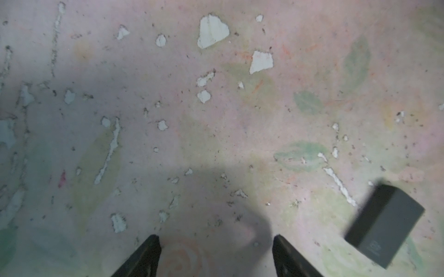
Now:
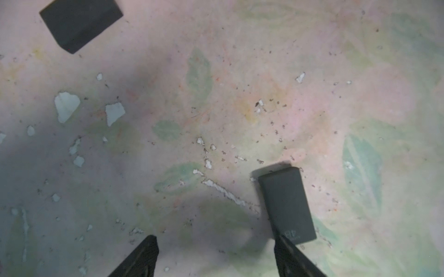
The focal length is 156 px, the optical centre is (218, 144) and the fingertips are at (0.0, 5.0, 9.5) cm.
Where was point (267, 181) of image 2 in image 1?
[394, 195]
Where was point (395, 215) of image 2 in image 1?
out of view
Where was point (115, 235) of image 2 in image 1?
[215, 190]
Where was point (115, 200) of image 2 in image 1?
[228, 152]
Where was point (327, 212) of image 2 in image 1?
[423, 238]
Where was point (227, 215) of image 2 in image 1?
[335, 209]
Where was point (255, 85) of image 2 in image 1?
[403, 95]
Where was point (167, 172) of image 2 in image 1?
[293, 145]
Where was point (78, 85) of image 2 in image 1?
[234, 17]
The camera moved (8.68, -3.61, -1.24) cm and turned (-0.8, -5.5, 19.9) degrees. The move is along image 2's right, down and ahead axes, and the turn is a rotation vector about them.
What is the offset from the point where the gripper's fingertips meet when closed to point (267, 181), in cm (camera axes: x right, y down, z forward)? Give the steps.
In image 1: (394, 195)
Lens distortion: small
Without the rotation = (394, 195) rotated by (0.8, 5.5, -19.9) degrees = (440, 125)
Shift in x = 440 - 267 = 173 px
Pixels from centre = 440 - 218 = 222 px
Depth = (focal length * move right - pixels from centre * move ahead) / shift = (156 * 8.68 - 222 * (-1.24)) / 173 = (1354.08 - (-275.28)) / 173 = 1629.36 / 173 = 9.4 cm
Right of the camera: about 3.0 cm
Down from the camera: about 2.0 cm
Offset = (right, down, depth) - fingertips = (3.0, 2.0, 9.4) - (0.0, 5.0, 9.5) = (3.0, -3.0, -0.1) cm
Would the fingertips close on that exact spot? no
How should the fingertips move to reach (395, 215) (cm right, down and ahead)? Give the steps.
In image 1: out of view, so can't triangulate
Estimated depth: about 10.2 cm
Right of the camera: about 11.7 cm
Down from the camera: about 4.3 cm
Offset = (right, down, depth) - fingertips = (11.7, 4.3, 10.2) - (0.0, 5.0, 9.5) = (11.7, -0.7, 0.7) cm
Would the fingertips close on that exact spot? no
